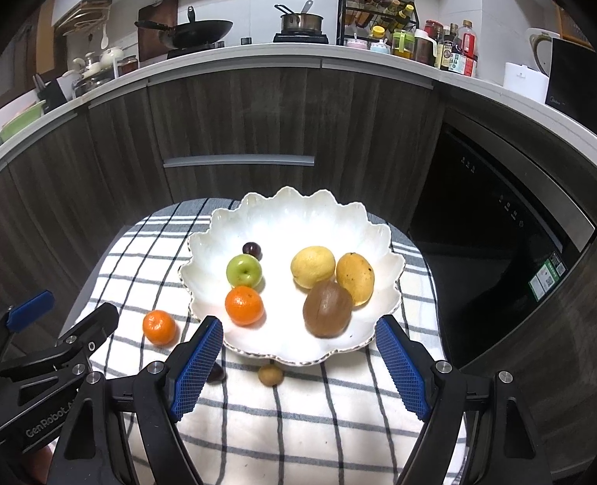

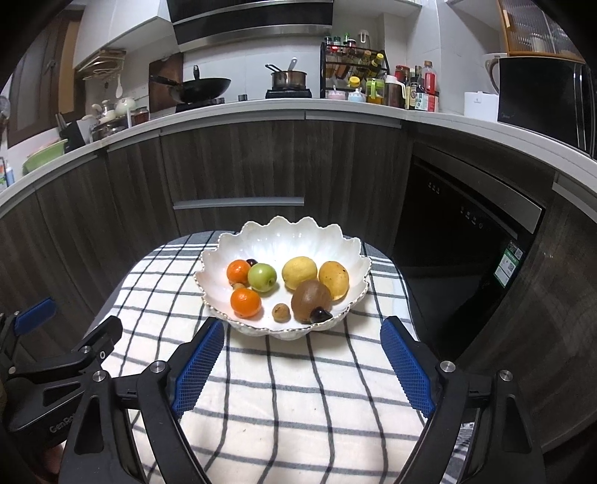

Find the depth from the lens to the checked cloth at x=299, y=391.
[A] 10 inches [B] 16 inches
A
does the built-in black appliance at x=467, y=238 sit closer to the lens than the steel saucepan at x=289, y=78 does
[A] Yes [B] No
A
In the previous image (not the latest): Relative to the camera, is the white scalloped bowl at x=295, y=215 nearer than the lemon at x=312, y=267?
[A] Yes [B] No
B
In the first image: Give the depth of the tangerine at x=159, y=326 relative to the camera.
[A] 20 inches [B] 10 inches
B
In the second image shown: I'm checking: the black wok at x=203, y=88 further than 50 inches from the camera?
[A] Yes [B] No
B
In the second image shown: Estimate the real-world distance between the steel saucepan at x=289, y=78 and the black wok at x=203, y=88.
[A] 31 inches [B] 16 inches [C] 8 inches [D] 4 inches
B
